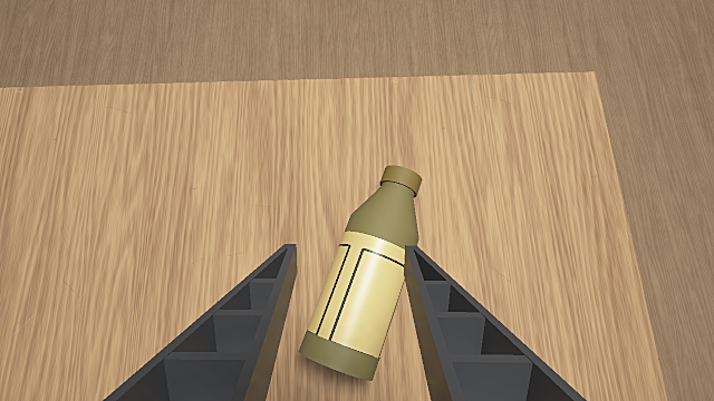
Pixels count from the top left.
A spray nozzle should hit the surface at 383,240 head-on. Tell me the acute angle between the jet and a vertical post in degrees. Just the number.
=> 5
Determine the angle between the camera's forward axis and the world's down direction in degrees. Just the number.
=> 17
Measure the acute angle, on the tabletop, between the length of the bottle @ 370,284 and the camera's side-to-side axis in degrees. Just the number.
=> 70
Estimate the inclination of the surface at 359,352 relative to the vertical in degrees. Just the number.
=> 63
